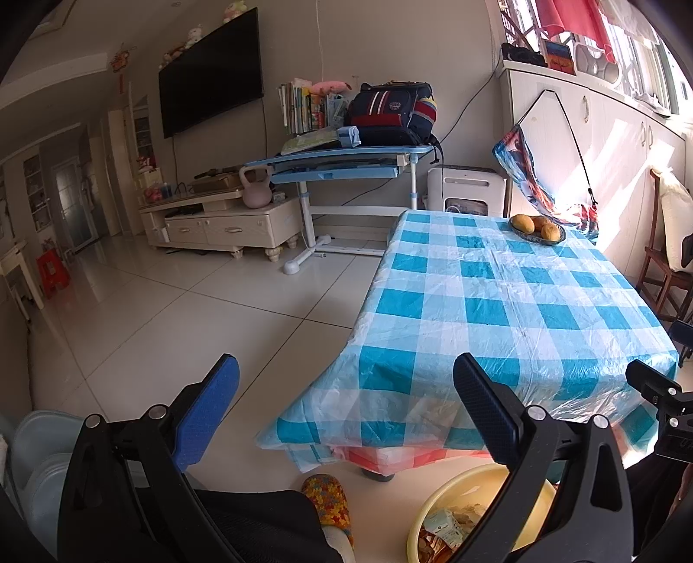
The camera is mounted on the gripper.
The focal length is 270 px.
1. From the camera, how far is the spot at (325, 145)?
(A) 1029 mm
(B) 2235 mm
(A)
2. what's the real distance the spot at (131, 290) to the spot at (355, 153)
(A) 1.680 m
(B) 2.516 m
(A)
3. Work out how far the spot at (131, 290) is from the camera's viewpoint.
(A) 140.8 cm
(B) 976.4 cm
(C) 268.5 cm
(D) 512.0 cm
(A)
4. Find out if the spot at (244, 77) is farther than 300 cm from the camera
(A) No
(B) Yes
(A)
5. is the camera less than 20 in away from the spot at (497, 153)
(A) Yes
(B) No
(B)
